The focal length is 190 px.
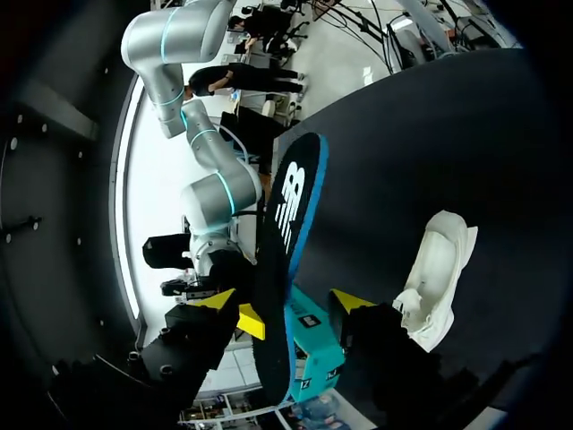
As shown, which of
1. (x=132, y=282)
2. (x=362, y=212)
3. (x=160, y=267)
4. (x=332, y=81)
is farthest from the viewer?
(x=132, y=282)

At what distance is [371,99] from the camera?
37.8 centimetres

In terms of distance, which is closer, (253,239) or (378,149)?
(378,149)

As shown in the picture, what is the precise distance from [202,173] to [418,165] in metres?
3.057

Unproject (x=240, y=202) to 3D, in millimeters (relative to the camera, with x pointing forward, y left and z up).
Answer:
(389, 94, 37)

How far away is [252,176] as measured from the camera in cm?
39.7

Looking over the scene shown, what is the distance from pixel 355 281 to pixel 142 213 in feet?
10.643

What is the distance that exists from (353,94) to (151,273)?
11.833ft

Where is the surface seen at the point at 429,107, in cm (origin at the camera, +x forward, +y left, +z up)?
(24.1, -28.5, 22.2)

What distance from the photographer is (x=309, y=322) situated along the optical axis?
50.3cm

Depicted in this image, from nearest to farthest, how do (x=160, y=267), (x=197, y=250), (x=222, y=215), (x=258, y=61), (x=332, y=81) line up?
(x=197, y=250)
(x=222, y=215)
(x=332, y=81)
(x=160, y=267)
(x=258, y=61)

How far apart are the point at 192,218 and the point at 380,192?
0.413 m

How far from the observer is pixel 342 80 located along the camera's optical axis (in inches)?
57.23

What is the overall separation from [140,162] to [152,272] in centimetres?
189.4

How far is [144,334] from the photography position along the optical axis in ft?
7.851

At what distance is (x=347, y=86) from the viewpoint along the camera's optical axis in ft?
4.591

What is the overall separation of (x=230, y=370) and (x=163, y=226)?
2611 mm

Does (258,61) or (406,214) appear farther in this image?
(258,61)

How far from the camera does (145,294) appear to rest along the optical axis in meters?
2.596

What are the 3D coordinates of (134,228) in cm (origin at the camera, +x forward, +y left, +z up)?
(243.4, 251.8, -15.5)

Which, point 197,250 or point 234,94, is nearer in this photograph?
point 197,250

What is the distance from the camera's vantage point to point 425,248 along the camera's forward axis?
0.742 feet

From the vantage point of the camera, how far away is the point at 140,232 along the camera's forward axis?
2.485 m
